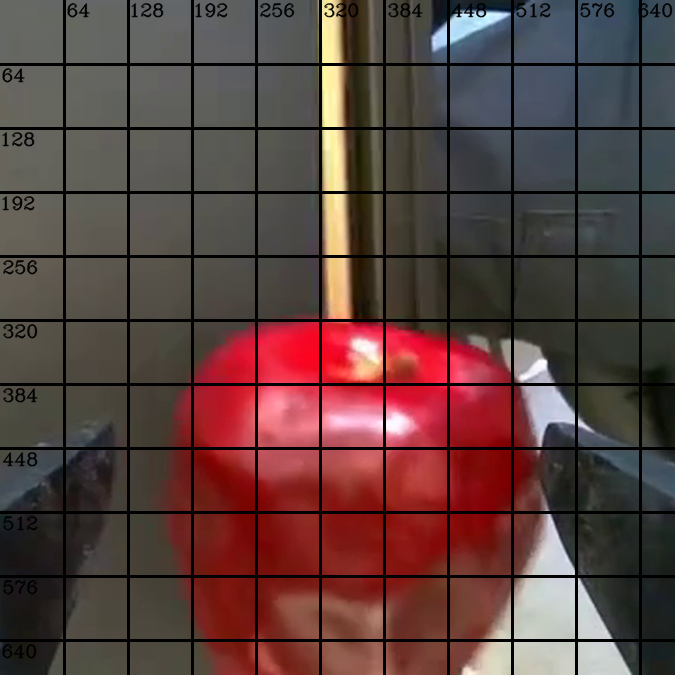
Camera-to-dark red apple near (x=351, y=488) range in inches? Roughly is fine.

Roughly 4 inches.

